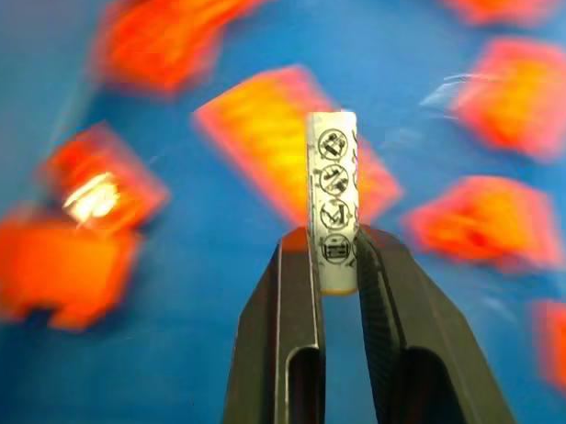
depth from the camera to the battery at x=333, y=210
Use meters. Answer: 0.096 meters
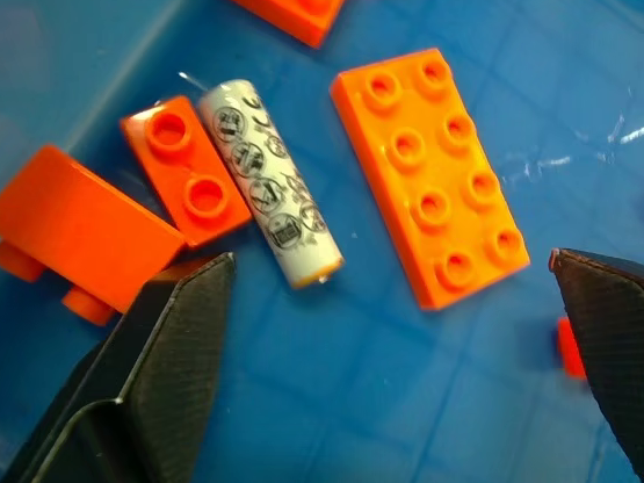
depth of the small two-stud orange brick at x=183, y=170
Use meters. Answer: 0.096 meters
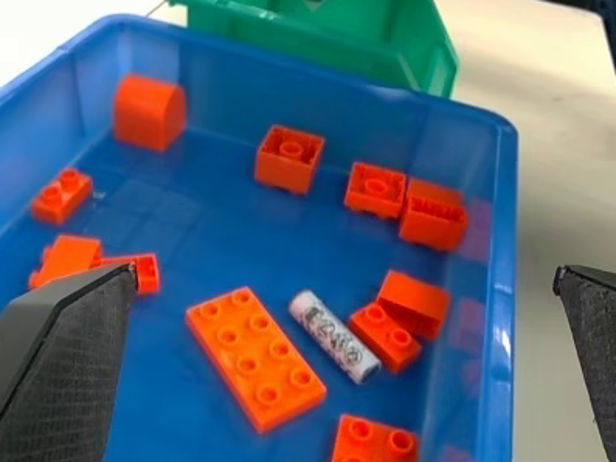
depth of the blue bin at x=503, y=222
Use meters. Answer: 0.248 meters
